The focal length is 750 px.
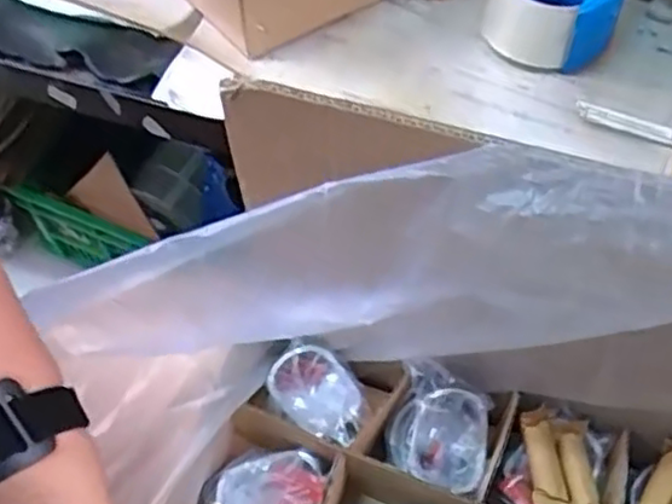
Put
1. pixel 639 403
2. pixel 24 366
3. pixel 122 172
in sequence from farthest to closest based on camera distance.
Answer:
pixel 122 172 → pixel 639 403 → pixel 24 366

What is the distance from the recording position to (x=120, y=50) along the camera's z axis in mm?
636

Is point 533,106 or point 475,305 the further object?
point 533,106

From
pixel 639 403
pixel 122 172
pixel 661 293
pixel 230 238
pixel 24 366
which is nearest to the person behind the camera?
pixel 24 366

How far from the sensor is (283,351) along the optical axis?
0.580 m

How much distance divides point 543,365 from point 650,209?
0.563 feet

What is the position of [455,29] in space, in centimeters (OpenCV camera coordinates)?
(9.9, -17.9, 63.4)

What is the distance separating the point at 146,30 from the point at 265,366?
284mm

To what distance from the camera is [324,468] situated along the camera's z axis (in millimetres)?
531

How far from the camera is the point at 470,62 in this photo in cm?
61.2

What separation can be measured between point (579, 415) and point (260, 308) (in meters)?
0.248

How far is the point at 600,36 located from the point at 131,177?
0.562 metres

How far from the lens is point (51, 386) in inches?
12.98

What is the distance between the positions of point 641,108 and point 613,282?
0.259 metres

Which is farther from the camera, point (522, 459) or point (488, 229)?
point (522, 459)

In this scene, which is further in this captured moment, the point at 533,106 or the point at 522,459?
the point at 533,106

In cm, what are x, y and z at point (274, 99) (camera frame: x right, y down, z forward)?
(-3.1, -7.8, 41.0)

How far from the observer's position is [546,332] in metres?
0.428

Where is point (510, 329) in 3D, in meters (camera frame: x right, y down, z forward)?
(0.105, 0.047, 0.440)

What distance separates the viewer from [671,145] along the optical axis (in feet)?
1.824

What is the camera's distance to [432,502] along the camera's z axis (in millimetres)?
502

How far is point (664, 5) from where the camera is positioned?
0.652 metres

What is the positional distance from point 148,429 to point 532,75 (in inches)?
15.49
